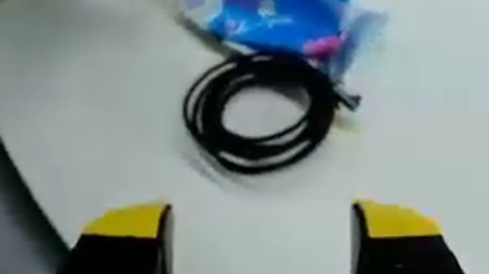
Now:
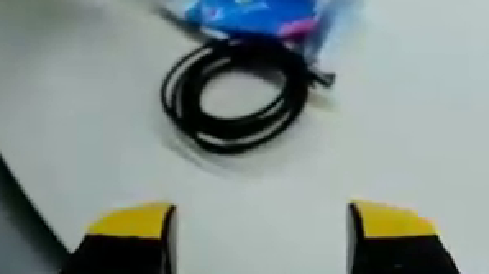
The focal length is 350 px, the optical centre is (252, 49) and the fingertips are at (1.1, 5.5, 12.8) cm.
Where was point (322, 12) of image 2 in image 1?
[348, 30]
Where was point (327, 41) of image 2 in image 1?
[352, 62]
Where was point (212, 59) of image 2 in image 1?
[235, 75]
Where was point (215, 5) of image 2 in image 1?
[239, 18]
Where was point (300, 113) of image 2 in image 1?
[325, 135]
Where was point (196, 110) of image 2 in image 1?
[217, 127]
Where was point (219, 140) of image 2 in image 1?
[241, 159]
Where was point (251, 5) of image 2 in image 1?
[276, 19]
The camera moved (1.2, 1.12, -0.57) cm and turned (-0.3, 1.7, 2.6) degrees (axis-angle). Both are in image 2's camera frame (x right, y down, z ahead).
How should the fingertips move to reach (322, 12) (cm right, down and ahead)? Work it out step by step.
Match in image 1: (348, 30)
Lens distortion: too large to triangulate
Depth by eye ≈ 30.4 cm
Right of the camera = (x − centre x) × depth / focal length = (322 − 252) × 30.4 / 350 = 6.1 cm
Down from the camera = (y − centre y) × depth / focal length = (12 − 49) × 30.4 / 350 = -3.2 cm
Offset = (right, down, depth) − fingertips = (6.1, -3.2, 30.4) − (1.1, 5.5, 12.8) = (5.0, -8.7, 17.6) cm
Between the fingers? no
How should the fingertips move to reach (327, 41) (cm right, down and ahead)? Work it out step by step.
Match in image 1: (352, 62)
Lens distortion: too large to triangulate
Depth by eye ≈ 27.8 cm
Right of the camera = (x − centre x) × depth / focal length = (327 − 252) × 27.8 / 350 = 6.0 cm
Down from the camera = (y − centre y) × depth / focal length = (41 − 49) × 27.8 / 350 = -0.6 cm
Offset = (right, down, depth) − fingertips = (6.0, -0.6, 27.8) − (1.1, 5.5, 12.8) = (4.9, -6.1, 15.0) cm
Between the fingers? no
